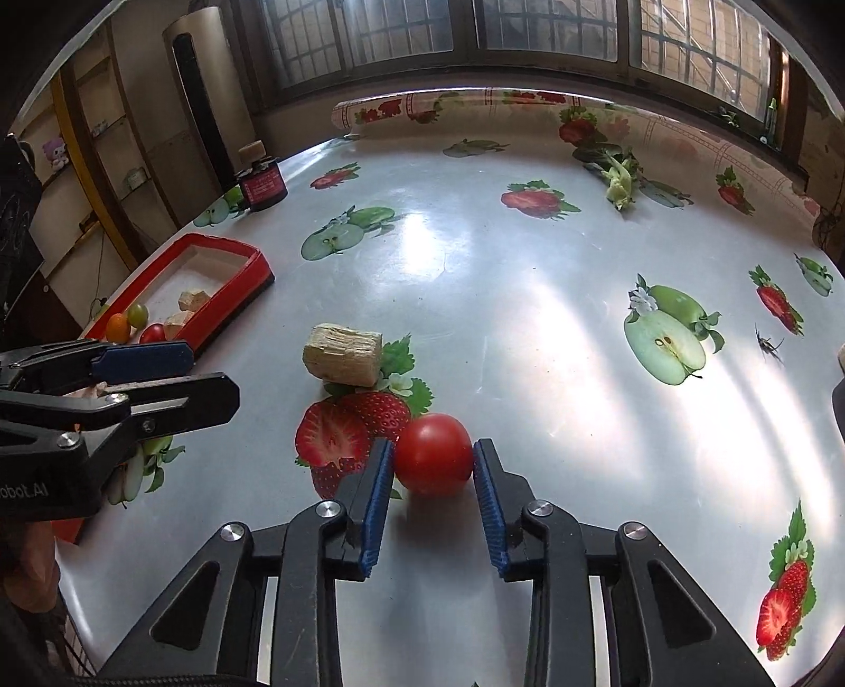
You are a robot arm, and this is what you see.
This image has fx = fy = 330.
1. Which side of the green fruit at pixel [664, 346], right or left in the camera view, faces away from the red tomato at pixel [432, 456]?
right
2. If this picture were projected onto a screen, which side would the green fruit at pixel [664, 346] be on for the audience in front: right or left?
right
